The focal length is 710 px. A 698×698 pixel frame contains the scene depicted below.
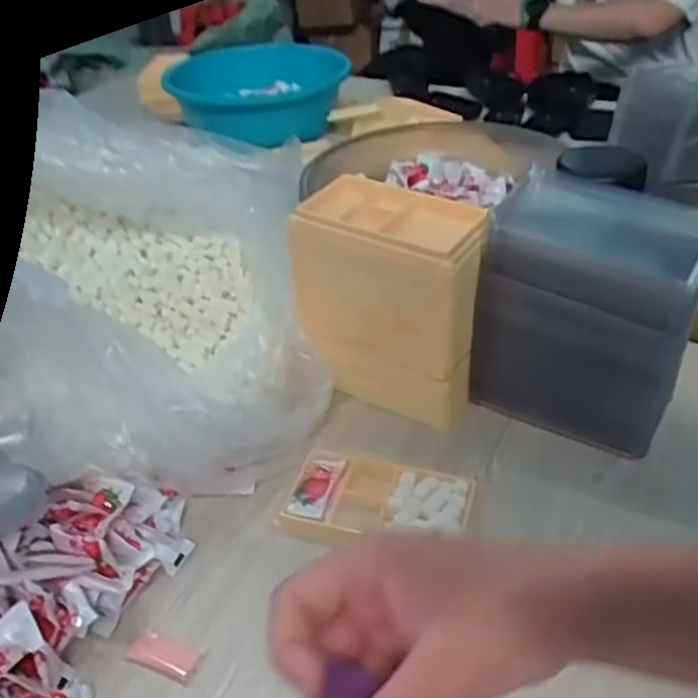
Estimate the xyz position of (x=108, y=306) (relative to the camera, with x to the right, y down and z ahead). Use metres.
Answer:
(-0.232, -0.041, 0.681)

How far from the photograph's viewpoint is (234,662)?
1.376 feet

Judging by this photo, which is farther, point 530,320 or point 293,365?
point 293,365

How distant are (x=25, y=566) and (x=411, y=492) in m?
0.255

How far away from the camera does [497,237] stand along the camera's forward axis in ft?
1.625

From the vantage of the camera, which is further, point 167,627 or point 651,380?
point 651,380

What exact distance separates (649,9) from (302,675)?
1.690 m

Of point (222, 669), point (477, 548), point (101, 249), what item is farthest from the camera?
point (101, 249)

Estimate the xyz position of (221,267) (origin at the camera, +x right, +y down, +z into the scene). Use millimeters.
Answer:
(-126, -80, 698)

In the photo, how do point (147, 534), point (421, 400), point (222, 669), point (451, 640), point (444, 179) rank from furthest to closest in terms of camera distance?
point (444, 179) > point (421, 400) > point (147, 534) > point (222, 669) > point (451, 640)

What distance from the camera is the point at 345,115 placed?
3.466 feet

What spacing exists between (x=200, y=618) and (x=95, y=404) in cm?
15.4

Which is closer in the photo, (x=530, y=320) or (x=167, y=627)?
(x=167, y=627)

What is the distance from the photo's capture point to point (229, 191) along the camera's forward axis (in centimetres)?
64.1

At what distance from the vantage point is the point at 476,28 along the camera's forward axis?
153.5cm

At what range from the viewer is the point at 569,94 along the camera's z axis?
1.281 meters

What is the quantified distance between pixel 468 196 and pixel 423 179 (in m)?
0.060

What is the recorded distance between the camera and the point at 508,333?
52.7cm

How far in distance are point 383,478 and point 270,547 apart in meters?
0.096

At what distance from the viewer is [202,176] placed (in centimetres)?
63.5

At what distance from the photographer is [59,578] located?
431mm

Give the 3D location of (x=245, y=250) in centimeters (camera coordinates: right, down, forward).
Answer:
(-10.1, -9.6, 68.9)

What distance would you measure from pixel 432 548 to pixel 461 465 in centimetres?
33.1
